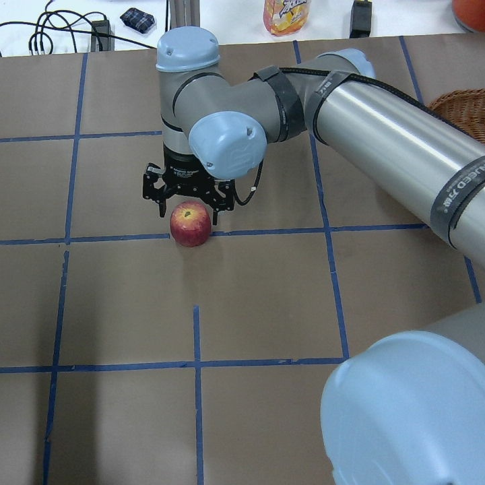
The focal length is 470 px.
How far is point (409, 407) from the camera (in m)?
0.209
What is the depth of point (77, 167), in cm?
96.1
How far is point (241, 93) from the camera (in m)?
0.516
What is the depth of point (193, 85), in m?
0.539
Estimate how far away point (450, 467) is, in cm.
19.3
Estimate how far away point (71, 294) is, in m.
0.850
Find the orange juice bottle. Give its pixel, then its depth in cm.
(280, 17), 114.8 cm
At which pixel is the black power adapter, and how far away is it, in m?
(361, 15), 1.162 m
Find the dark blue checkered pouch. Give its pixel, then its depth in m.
(139, 21), 1.211 m
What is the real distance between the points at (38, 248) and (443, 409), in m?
0.798
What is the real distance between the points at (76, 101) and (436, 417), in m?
0.983
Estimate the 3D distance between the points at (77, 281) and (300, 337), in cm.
40.6
